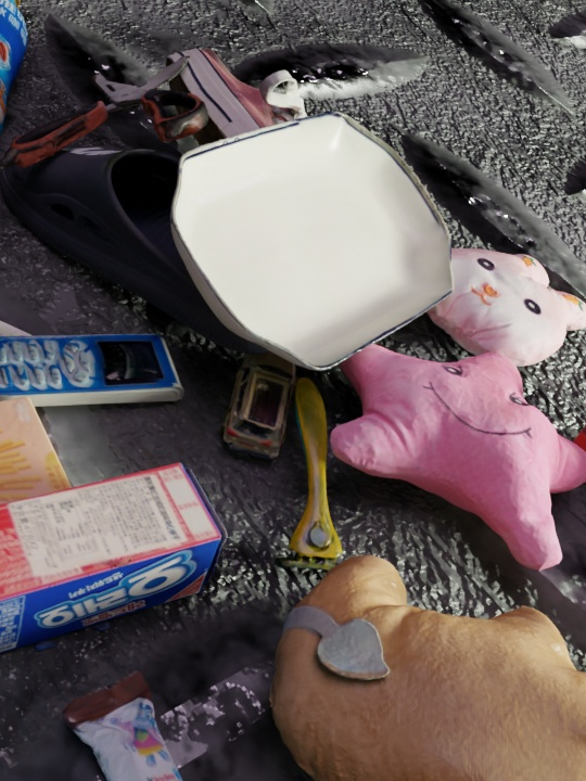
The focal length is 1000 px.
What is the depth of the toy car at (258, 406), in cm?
64.6
